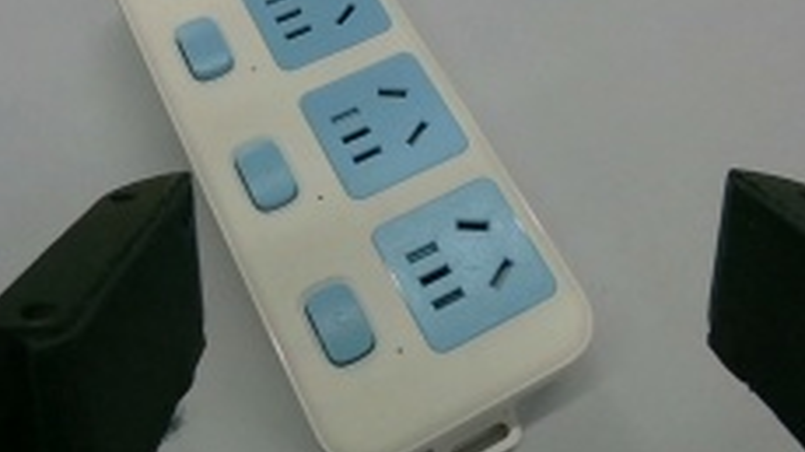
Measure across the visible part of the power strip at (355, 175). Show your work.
Real span ≈ 6.9 cm
Endpoints: (224, 237), (471, 122)
Span in pixels = sqrt((471 - 224)^2 + (237 - 122)^2) = 272 px
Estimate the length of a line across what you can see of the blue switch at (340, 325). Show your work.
Real span ≈ 1.8 cm
Endpoints: (322, 288), (358, 360)
Span in pixels = sqrt((358 - 322)^2 + (360 - 288)^2) = 80 px
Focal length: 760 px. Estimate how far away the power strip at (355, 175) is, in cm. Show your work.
Depth = focal length * real span / span in pixels = 760 * 6.9 / 272 = 19.3 cm
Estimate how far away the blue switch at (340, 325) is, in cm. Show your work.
Depth = focal length * real span / span in pixels = 760 * 1.8 / 80 = 17.1 cm
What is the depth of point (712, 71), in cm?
24.6
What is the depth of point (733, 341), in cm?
9.7
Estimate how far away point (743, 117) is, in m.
0.239
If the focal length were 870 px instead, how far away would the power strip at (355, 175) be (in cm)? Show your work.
Depth = focal length * real span / span in pixels = 870 * 6.9 / 272 = 22.1 cm
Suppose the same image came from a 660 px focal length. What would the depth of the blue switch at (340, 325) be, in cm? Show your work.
Depth = focal length * real span / span in pixels = 660 * 1.8 / 80 = 14.8 cm
